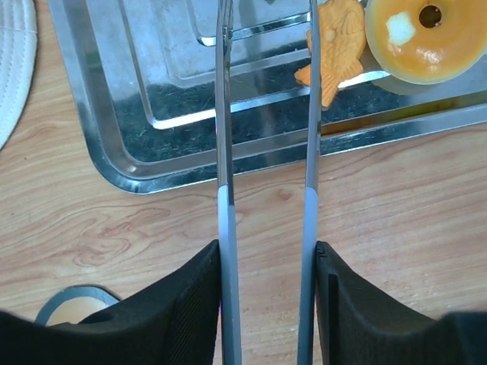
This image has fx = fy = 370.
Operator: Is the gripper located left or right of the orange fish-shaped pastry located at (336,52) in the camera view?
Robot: Left
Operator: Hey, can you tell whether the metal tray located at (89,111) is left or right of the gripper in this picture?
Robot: Left
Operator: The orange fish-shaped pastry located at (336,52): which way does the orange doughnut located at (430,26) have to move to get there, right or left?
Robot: Left
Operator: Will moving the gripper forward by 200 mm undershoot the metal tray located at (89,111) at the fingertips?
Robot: No
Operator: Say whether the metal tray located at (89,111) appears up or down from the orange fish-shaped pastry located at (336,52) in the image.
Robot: Down
